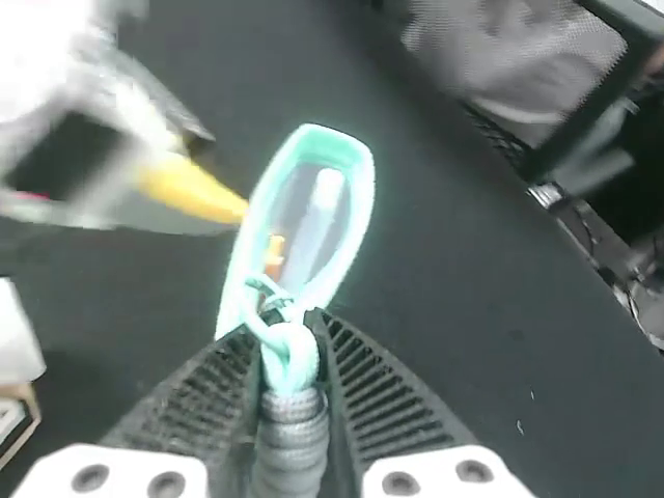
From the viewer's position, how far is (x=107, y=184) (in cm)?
14.6

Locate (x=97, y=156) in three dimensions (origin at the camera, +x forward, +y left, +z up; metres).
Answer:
(0.138, 0.067, 0.025)

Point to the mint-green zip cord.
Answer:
(278, 348)

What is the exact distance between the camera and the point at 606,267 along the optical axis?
4.894ft

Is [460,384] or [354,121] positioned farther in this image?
[354,121]

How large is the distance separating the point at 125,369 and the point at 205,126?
22.5cm

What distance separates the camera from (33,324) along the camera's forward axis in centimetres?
31.7

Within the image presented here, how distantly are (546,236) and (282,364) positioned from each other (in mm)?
454

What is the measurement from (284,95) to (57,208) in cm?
36.9

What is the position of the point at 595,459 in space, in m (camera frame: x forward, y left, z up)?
(0.393, -0.224, -0.181)

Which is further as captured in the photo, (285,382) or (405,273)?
(405,273)

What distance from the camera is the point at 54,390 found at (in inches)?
11.94

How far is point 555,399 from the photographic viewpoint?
0.408 metres

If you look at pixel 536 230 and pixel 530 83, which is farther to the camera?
pixel 530 83

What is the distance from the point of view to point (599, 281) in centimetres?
49.0

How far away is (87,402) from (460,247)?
13.22 inches

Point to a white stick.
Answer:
(323, 202)

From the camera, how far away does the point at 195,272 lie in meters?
0.365

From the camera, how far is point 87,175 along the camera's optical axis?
0.140 m
